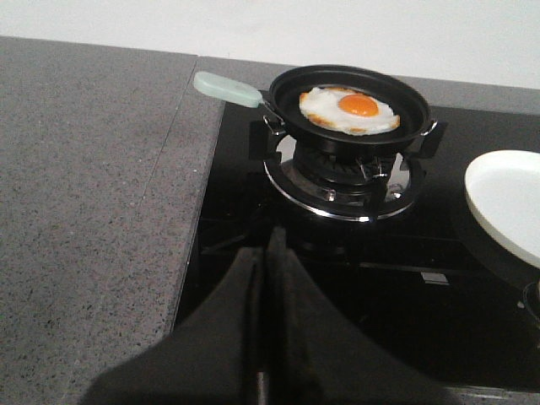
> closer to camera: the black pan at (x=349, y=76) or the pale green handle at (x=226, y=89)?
The pale green handle.
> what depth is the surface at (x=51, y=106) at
Approx. 52.6 cm.
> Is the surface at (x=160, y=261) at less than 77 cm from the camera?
Yes.
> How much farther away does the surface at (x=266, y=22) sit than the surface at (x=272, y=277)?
Approx. 53.3 cm.
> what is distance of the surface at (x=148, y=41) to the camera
Approx. 66.7 cm.
